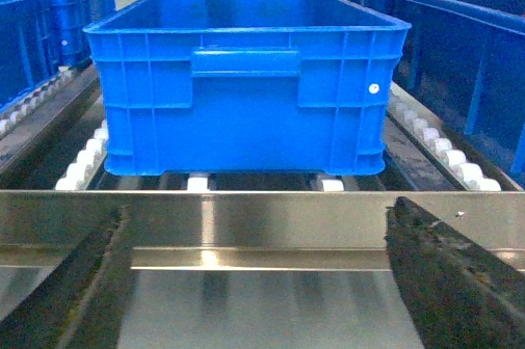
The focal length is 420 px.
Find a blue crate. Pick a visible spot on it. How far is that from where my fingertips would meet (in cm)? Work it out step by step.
Where the fingertips would meet: pixel (249, 232), depth ≈ 10.1 cm
Blue crate: pixel (246, 78), depth ≈ 41.1 cm
Forward = object depth − fingertip depth = 41.1 − 10.1 = 31.0 cm
Right of the fingertips ≈ 2.5 cm
Down from the fingertips ≈ -8.2 cm
Distance = √(forward² + right² + down²) = √(31.0² + 2.5² + (-8.2)²) = 32.2 cm
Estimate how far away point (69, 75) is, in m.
0.91
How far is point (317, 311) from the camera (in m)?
0.72
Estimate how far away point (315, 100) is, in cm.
42.1
